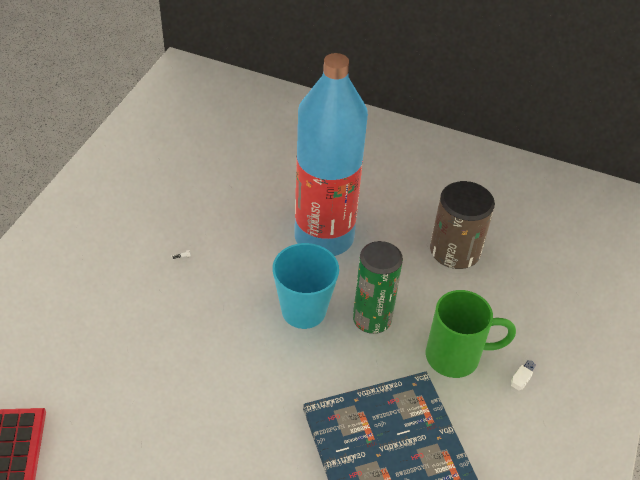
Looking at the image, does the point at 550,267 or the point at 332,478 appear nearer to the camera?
the point at 332,478

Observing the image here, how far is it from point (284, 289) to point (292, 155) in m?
0.35

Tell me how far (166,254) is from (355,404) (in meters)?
0.36

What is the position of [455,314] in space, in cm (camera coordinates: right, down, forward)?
(17.6, 9.7, 112.0)

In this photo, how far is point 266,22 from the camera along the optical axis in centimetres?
142.0

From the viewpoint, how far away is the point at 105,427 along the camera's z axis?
1.04 metres

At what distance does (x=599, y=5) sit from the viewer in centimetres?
117.9

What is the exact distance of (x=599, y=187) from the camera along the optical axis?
1351mm

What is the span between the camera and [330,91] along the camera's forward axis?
104.0cm

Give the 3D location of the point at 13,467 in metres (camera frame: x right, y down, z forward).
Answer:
(-0.350, 0.259, 0.985)

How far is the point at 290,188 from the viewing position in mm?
1321

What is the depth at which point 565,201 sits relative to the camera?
132.8 centimetres

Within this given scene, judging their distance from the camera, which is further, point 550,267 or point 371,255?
point 550,267

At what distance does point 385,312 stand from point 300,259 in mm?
133

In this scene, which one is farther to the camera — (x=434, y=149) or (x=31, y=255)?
(x=434, y=149)

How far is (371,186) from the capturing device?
1.33 metres

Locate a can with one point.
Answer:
(461,224)

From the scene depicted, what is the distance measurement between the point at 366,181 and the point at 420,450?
1.528 ft
